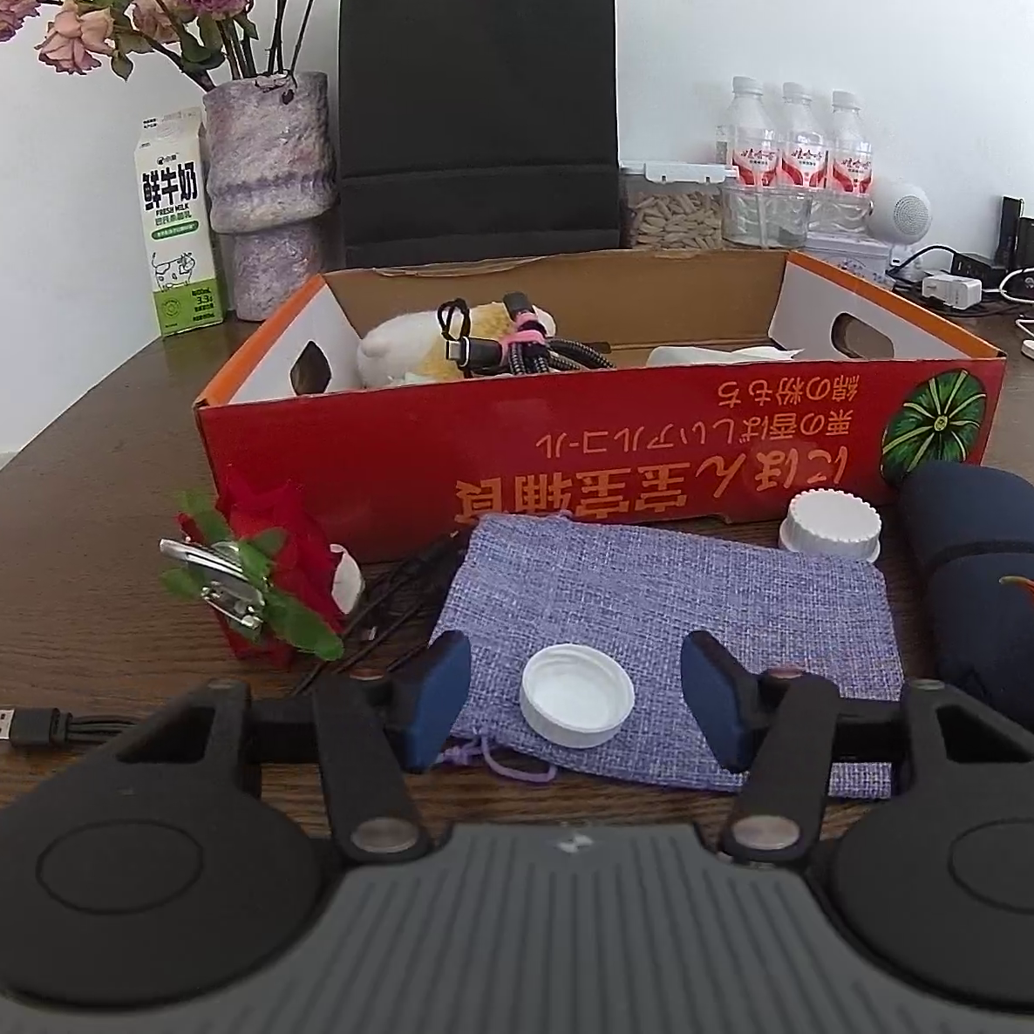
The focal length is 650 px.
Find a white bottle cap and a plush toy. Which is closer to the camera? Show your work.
White bottle cap: at (574, 693), depth ≈ 16.8 cm
Plush toy: at (400, 350), depth ≈ 34.1 cm
Comparison: 16.8 < 34.1
Closer: white bottle cap
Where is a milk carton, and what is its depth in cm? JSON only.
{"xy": [178, 248], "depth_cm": 53.9}
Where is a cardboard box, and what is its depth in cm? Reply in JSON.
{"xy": [885, 386], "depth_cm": 23.4}
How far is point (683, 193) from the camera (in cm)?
57.1
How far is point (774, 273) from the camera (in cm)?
44.0
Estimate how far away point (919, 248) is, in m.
0.683
